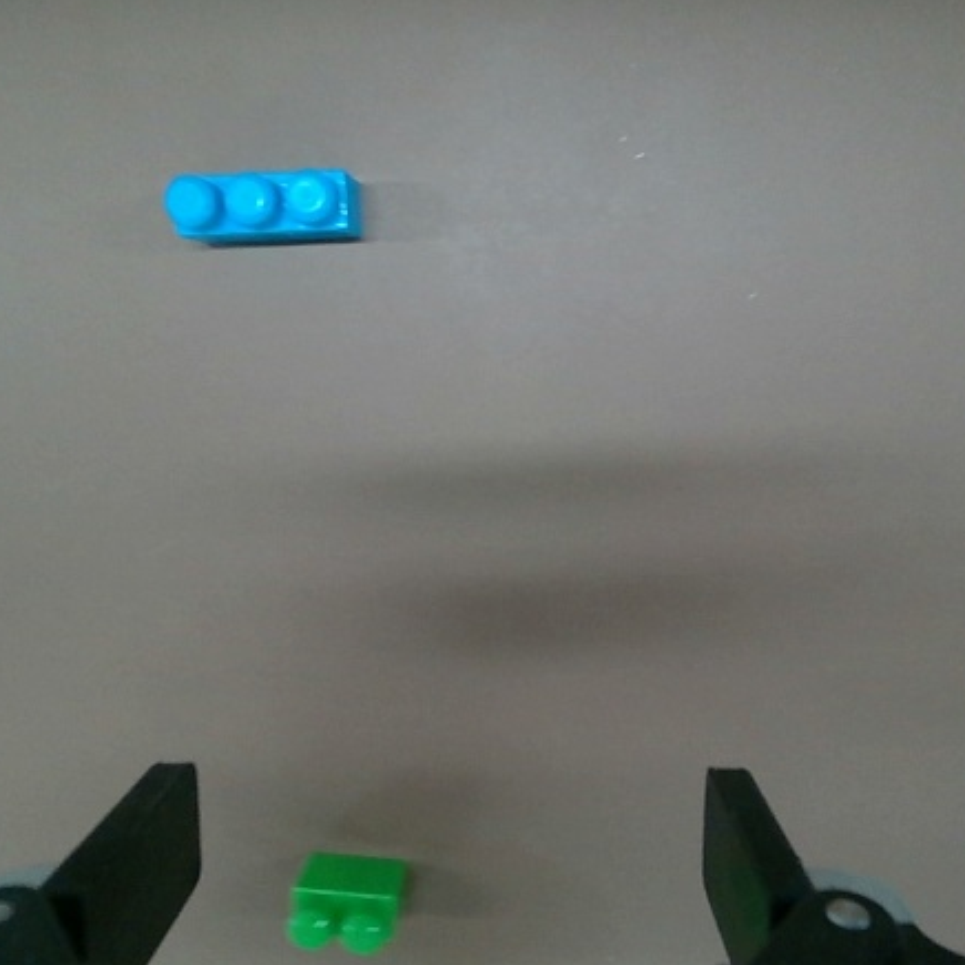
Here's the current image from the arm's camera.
**Question:** Where is the green two-stud brick located at (348, 899) vertically in the frame compared to the blue brick located at (244, 206), up or down?
(a) down (b) up
**Answer:** a

**Question:** To place the blue brick located at (244, 206) at the horizontal centre of the image, should we move it left or right?
(a) right (b) left
**Answer:** a

**Question:** With the gripper camera view in mind, would the blue brick located at (244, 206) be wider than 20 mm?
(a) No (b) Yes
**Answer:** b

